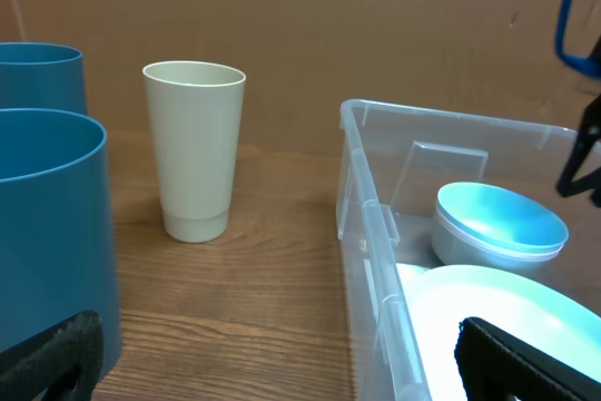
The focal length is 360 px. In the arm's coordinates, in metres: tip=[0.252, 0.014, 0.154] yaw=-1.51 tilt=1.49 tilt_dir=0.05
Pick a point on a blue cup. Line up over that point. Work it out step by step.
Blue cup: at (28, 74)
Where the gripper would land: below the picture
Gap right in the picture ~ -0.207 m
Gap up in the picture ~ 0.238 m
Picture right, in the arm's axes = (cos(yaw), sin(yaw)) = (cos(-1.51), sin(-1.51)) = (0.061, -0.998)
Picture up, in the arm's axes = (-sin(yaw), cos(yaw)) = (0.998, 0.061)
Move = gap right * picture right + gap up * picture up = -0.207 * (0.061, -0.998) + 0.238 * (0.998, 0.061) = (0.225, 0.221) m
Target = tip + move = (0.252, 0.014) + (0.225, 0.221) = (0.477, 0.235) m
Length of the move = sqrt(0.225**2 + 0.221**2) = 0.315 m
Lined up before the move (within 0.02 m)? 0.315 >= 0.02, so no
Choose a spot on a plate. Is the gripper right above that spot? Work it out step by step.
Plate: at (455, 293)
Where the gripper would land: below the picture
Gap right in the picture ~ 0.170 m
Gap up in the picture ~ 0.167 m
Picture right, in the arm's axes = (cos(yaw), sin(yaw)) = (cos(-1.51), sin(-1.51)) = (0.061, -0.998)
Picture up, in the arm's axes = (-sin(yaw), cos(yaw)) = (0.998, 0.061)
Move = gap right * picture right + gap up * picture up = 0.170 * (0.061, -0.998) + 0.167 * (0.998, 0.061) = (0.177, -0.159) m
Target = tip + move = (0.252, 0.014) + (0.177, -0.159) = (0.429, -0.145) m
Length of the move = sqrt(0.177**2 + (-0.159)**2) = 0.238 m
Lined up (within 0.02 m)? 0.238 >= 0.02, so no
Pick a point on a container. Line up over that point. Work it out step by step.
Container: at (416, 149)
Where the gripper would land: below the picture
Gap right in the picture ~ 0.168 m
Gap up in the picture ~ 0.332 m
Picture right, in the arm's axes = (cos(yaw), sin(yaw)) = (cos(-1.51), sin(-1.51)) = (0.061, -0.998)
Picture up, in the arm's axes = (-sin(yaw), cos(yaw)) = (0.998, 0.061)
Move = gap right * picture right + gap up * picture up = 0.168 * (0.061, -0.998) + 0.332 * (0.998, 0.061) = (0.342, -0.147) m
Target = tip + move = (0.252, 0.014) + (0.342, -0.147) = (0.594, -0.133) m
Length of the move = sqrt(0.342**2 + (-0.147)**2) = 0.372 m
Lined up before the move (within 0.02 m)? 0.372 >= 0.02, so no
